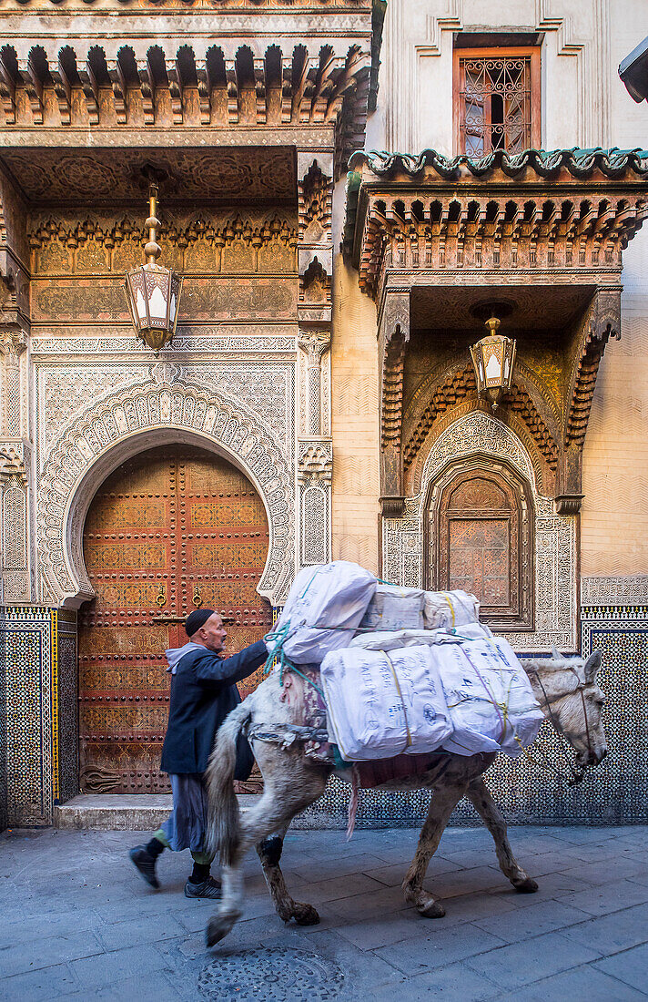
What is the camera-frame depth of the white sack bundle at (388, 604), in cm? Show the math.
Opposite edges: (359, 624), (423, 624)
Real size across the line of sight ≈ 31.0 cm
Size in pixels = 423 - 359 = 64 px
Focal length ≈ 740 px
Distance from the camera = focal length * real size / size in pixels = 740 * 31.0 / 64 = 358.4 cm
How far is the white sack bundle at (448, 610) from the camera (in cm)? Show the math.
Opposite edges: (423, 610), (479, 610)
Real size across the line of sight ≈ 27.6 cm
Size in pixels = 479 - 423 = 56 px
Distance from the camera = focal length * real size / size in pixels = 740 * 27.6 / 56 = 364.7 cm
